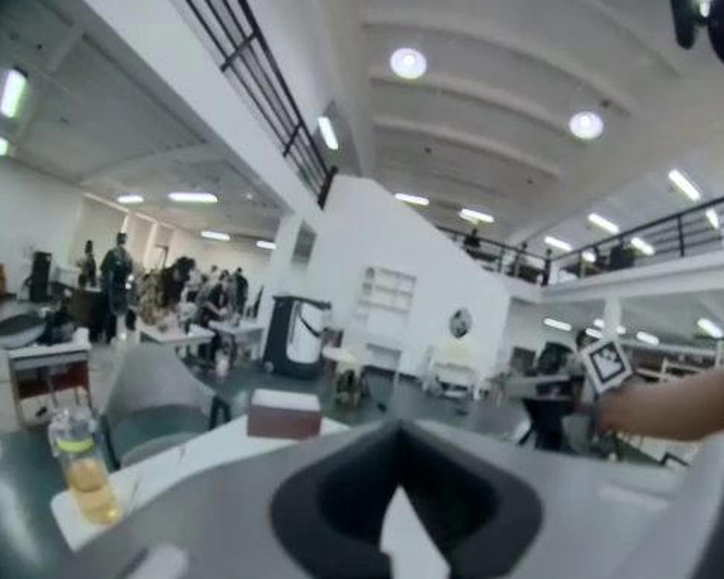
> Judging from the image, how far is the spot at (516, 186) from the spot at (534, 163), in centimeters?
about 111.0 cm
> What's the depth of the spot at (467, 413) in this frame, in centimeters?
about 255.9 cm
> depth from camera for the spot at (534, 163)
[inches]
about 178.1 in
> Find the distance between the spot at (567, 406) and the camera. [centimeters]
about 22.6 cm
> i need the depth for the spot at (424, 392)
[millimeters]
about 3191 mm
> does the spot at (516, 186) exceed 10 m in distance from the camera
nope
